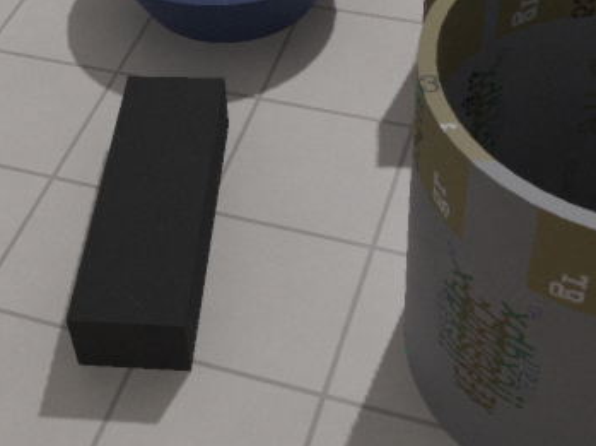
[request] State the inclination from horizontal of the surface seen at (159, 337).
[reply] about 90 deg
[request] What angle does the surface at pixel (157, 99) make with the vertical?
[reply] about 90 deg
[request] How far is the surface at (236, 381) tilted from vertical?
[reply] about 90 deg
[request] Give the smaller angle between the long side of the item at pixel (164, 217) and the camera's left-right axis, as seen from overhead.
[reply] about 86 deg
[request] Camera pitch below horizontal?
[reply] about 49 deg
